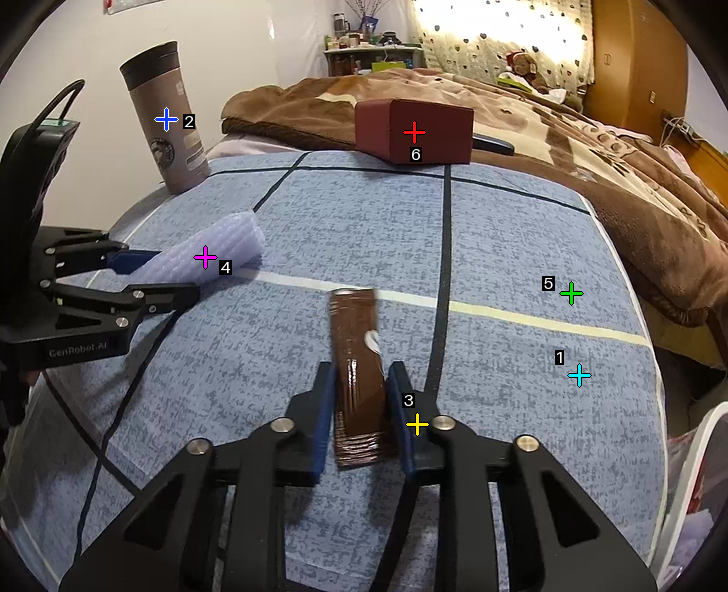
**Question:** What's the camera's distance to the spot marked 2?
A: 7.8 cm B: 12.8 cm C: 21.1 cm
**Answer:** C

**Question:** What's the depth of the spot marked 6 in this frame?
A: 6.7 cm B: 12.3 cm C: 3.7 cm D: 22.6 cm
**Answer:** D

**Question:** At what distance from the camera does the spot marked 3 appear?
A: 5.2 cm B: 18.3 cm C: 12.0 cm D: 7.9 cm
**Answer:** D

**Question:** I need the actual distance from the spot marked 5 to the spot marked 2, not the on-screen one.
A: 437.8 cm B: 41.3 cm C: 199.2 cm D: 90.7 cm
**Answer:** B

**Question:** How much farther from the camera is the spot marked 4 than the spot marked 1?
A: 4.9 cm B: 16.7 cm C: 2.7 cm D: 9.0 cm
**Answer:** A

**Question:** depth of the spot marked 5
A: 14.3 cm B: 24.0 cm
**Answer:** A

